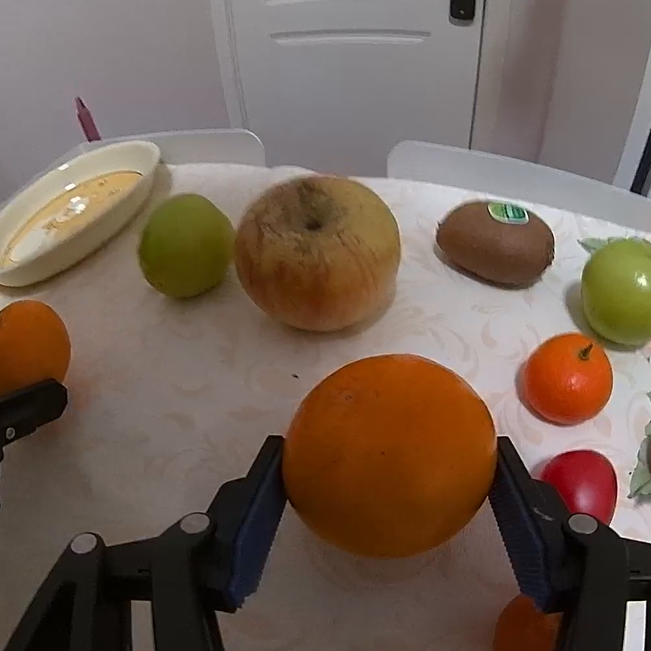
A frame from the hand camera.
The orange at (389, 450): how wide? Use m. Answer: 0.053m
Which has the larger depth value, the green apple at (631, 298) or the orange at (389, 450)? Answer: the green apple
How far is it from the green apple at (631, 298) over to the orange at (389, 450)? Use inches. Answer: 5.4in
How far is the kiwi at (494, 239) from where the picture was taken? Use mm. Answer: 188mm
